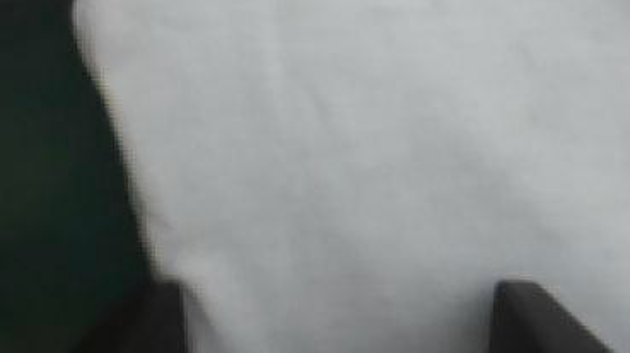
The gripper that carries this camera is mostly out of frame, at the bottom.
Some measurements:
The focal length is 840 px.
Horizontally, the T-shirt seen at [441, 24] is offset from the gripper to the right.
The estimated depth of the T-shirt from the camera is 5 inches.
